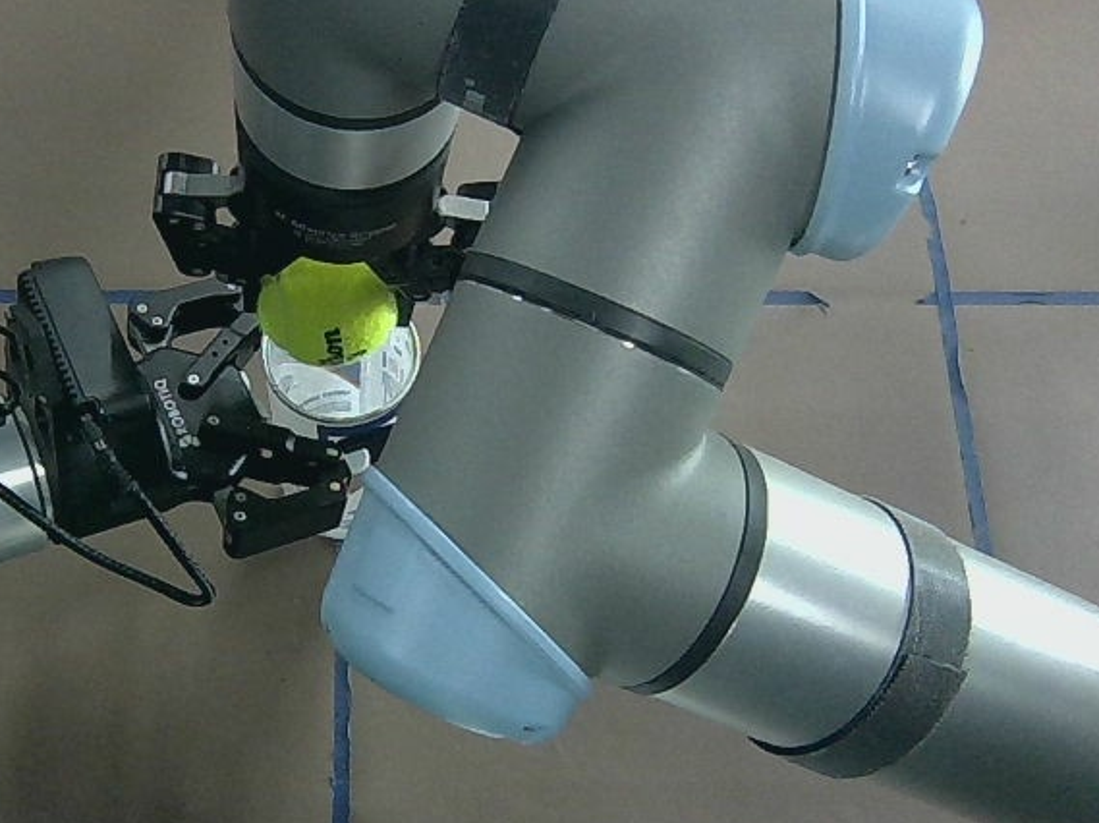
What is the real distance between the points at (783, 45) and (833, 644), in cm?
15.0
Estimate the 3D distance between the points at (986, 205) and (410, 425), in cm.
73.3
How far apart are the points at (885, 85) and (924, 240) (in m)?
0.66
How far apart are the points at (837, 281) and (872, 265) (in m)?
0.03
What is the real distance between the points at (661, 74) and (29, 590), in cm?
60.3
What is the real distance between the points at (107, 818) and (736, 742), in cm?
37.0
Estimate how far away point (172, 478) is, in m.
0.61
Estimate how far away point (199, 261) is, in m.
0.56
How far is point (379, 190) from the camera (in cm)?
45.4
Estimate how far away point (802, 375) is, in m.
0.88
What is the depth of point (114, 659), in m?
0.81
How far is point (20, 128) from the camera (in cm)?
94.0
